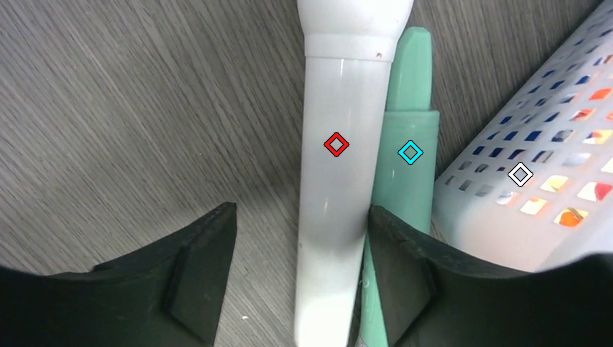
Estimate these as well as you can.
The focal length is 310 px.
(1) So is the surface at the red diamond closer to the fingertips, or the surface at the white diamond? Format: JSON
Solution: {"value": "surface at the red diamond"}
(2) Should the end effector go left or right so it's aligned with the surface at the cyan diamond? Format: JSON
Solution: {"value": "right"}
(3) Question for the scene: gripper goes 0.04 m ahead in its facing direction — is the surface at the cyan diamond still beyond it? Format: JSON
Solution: {"value": false}
